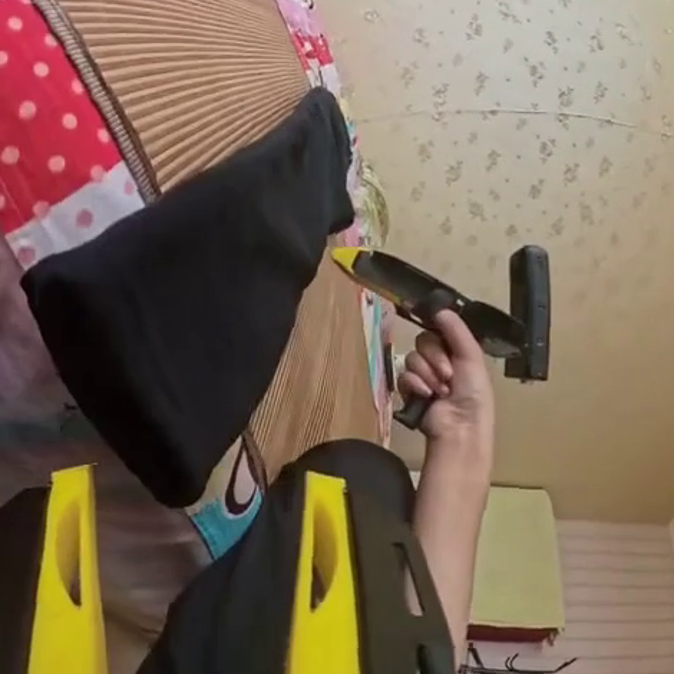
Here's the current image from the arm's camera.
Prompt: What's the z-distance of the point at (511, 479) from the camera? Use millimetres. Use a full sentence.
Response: The camera sees the point at (511, 479) at a depth of 2611 millimetres.

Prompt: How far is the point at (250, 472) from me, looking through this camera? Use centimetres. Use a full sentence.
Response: The estimated depth of the point at (250, 472) from the camera is 34.3 centimetres.

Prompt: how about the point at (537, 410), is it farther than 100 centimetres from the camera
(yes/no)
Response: yes

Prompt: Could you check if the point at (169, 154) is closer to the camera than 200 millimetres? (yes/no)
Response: no

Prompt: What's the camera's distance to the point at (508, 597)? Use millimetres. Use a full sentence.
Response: The camera sees the point at (508, 597) at a depth of 2080 millimetres.

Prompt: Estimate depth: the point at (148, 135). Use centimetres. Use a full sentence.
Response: Relative to the camera, the point at (148, 135) sits at a depth of 22.2 centimetres.

